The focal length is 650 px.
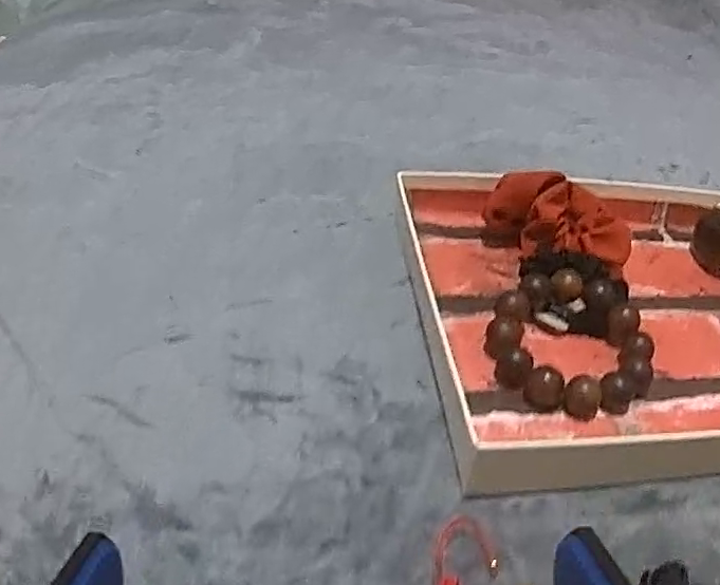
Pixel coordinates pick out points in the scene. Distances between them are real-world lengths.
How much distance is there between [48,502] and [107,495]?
0.028 meters

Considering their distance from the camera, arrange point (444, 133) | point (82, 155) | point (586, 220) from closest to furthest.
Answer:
point (586, 220) → point (82, 155) → point (444, 133)

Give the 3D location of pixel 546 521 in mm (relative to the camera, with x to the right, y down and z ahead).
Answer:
(81, 97, 260)

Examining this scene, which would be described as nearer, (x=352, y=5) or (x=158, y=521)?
(x=158, y=521)

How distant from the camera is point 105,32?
33.64 inches

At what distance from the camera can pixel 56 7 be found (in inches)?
41.58

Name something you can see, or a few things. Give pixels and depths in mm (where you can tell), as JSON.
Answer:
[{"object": "brown bead bracelet", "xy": [565, 345]}, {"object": "grey blanket", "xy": [80, 297], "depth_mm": 368}, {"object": "brick-patterned tray", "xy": [702, 452], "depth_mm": 264}, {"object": "red scrunchie", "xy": [561, 214], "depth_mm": 402}]

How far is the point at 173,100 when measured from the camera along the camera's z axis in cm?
62.4

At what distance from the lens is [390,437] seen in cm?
29.5

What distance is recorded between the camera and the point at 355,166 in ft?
1.689

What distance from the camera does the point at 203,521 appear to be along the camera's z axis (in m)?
0.253

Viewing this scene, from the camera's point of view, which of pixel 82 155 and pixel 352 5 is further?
pixel 352 5

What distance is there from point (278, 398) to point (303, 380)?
1.8 cm

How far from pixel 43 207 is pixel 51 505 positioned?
28.0 cm

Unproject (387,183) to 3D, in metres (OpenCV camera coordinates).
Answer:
(0.021, -0.084, 0.495)

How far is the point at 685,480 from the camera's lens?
0.277m

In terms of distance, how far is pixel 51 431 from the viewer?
0.936 ft

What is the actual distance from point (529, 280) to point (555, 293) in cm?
1.7
